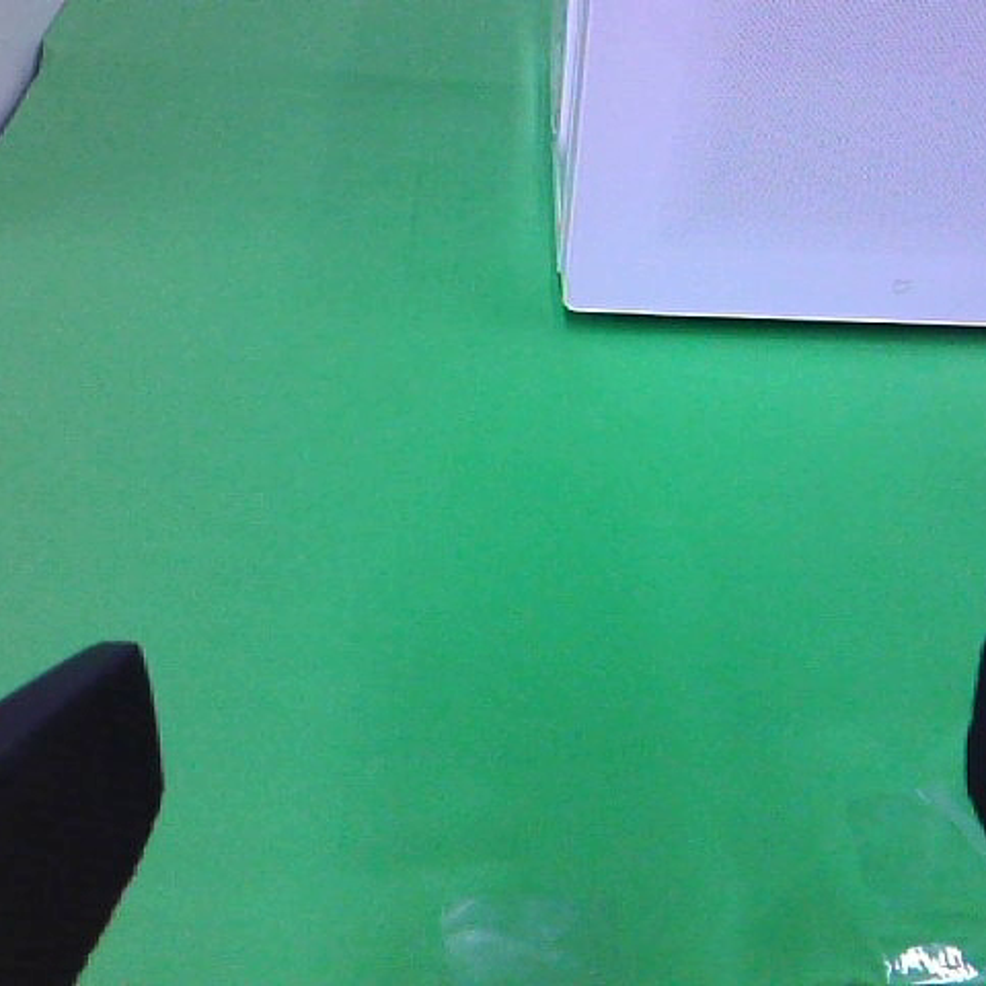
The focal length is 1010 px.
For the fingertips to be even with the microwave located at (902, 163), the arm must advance 37.8cm.
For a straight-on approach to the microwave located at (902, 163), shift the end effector 15.8cm right and 2.9cm up.
